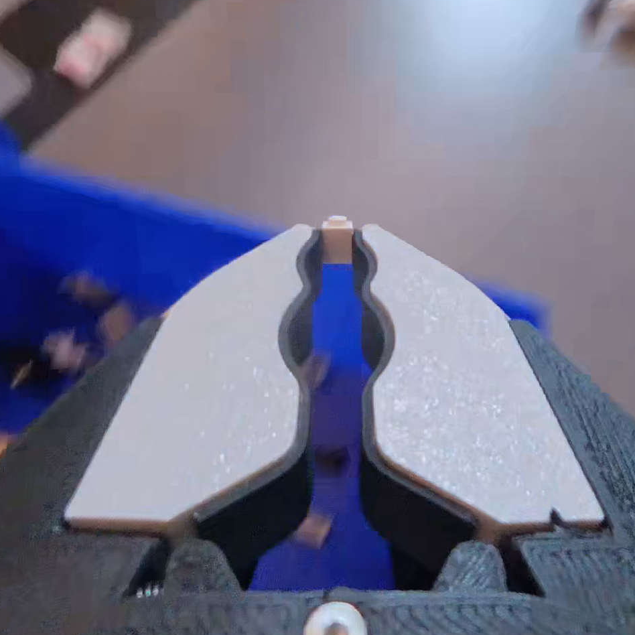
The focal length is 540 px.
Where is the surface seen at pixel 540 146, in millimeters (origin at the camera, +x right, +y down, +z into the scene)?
(127, -99, 294)

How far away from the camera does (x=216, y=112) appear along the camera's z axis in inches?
13.61

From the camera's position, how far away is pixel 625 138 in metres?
0.28

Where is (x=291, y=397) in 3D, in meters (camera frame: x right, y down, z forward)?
(-0.004, 0.011, 0.081)

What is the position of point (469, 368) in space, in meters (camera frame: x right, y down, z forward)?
(0.024, 0.007, 0.086)

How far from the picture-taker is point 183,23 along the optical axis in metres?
0.38

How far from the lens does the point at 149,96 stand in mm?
361

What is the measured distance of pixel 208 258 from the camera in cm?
22.7

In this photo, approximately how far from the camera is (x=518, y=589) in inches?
2.49

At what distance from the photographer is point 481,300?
0.327 ft

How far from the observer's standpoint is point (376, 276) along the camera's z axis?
0.347 ft

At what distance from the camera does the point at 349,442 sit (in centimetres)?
26.3
